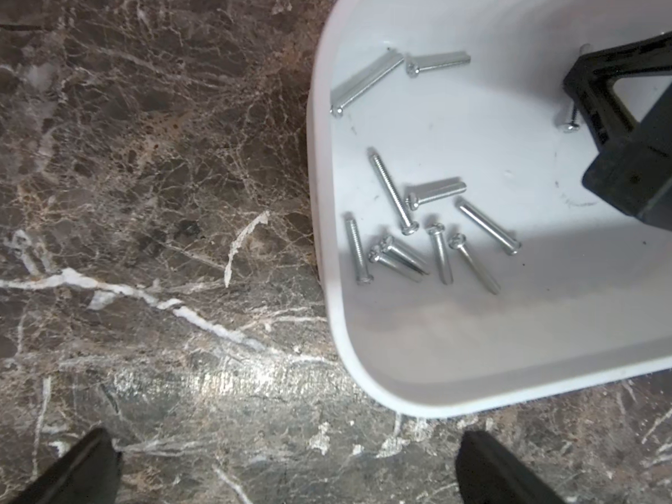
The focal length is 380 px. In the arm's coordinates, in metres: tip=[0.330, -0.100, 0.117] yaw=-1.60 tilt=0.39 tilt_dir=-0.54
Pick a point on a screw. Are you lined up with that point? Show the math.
Screw: pixel (411, 226)
Spot straight below the gripper: (250, 316)
Offset right in the image ~ 0.081 m
Offset up in the image ~ 0.041 m
Image right, in the arm's axes = (cos(yaw), sin(yaw)) = (cos(-1.60), sin(-1.60)) = (-0.029, -1.000)
Image up, in the arm's axes = (-sin(yaw), cos(yaw)) = (1.000, -0.029)
Move = offset right * image right + offset up * image up = 0.081 * (-0.029, -1.000) + 0.041 * (1.000, -0.029) = (0.039, -0.082) m
New position = tip + move = (0.330, -0.100) + (0.039, -0.082) = (0.369, -0.182) m
Length of the move = sqrt(0.039**2 + (-0.082)**2) = 0.091 m
Lined up (within 0.02 m)? 0.091 >= 0.02, so no
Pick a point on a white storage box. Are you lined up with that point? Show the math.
White storage box: pixel (621, 300)
Spot straight below the gripper: (250, 316)
Offset right in the image ~ 0.212 m
Offset up in the image ~ -0.002 m
Image right, in the arm's axes = (cos(yaw), sin(yaw)) = (cos(-1.60), sin(-1.60)) = (-0.029, -1.000)
Image up, in the arm's axes = (-sin(yaw), cos(yaw)) = (1.000, -0.029)
Move = offset right * image right + offset up * image up = 0.212 * (-0.029, -1.000) + (-0.002) * (1.000, -0.029) = (-0.008, -0.212) m
New position = tip + move = (0.330, -0.100) + (-0.008, -0.212) = (0.322, -0.312) m
Length of the move = sqrt((-0.008)**2 + (-0.212)**2) = 0.212 m
Lined up (within 0.02 m)? 0.212 >= 0.02, so no
